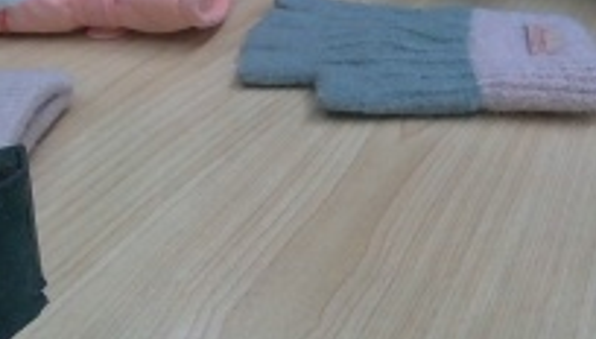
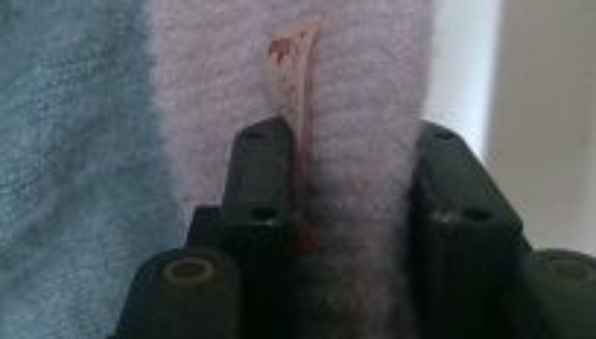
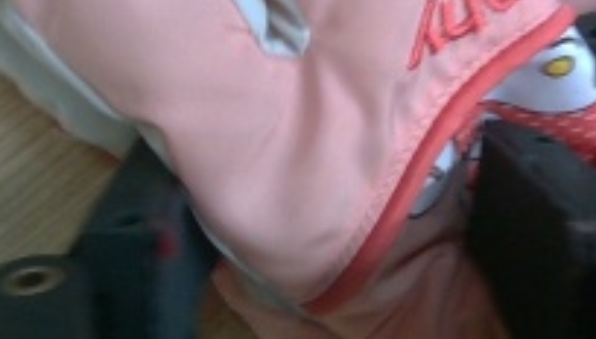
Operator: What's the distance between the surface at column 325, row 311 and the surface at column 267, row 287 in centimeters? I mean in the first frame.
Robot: 1.8 centimetres.
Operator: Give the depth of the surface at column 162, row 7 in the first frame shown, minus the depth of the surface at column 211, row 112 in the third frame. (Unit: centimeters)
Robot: 20.9 centimetres.
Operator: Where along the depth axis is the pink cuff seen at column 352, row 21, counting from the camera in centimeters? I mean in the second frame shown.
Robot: 10.1 centimetres.
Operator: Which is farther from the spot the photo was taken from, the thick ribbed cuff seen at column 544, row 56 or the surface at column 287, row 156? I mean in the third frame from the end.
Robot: The thick ribbed cuff seen at column 544, row 56.
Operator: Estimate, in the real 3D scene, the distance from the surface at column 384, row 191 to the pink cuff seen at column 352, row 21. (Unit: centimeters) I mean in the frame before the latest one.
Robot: 2.9 centimetres.
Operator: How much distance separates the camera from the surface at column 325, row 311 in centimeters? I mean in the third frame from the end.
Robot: 17.3 centimetres.
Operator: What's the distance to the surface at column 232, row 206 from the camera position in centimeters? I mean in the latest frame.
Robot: 8.3 centimetres.
